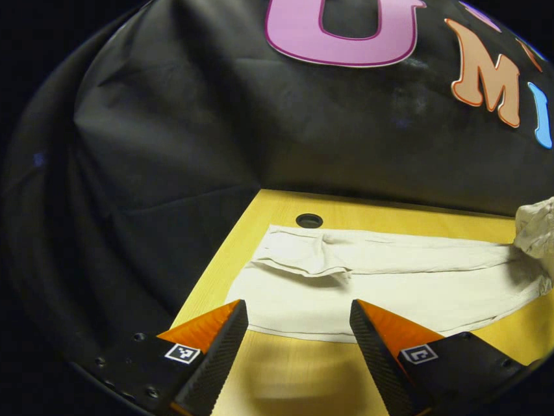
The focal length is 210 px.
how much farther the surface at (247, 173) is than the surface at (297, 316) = 300mm
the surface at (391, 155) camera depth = 371mm
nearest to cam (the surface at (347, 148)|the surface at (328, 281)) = The surface at (328, 281)
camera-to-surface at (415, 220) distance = 391mm
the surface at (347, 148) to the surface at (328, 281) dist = 294mm
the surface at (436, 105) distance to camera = 264mm
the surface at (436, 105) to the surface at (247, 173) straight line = 462mm
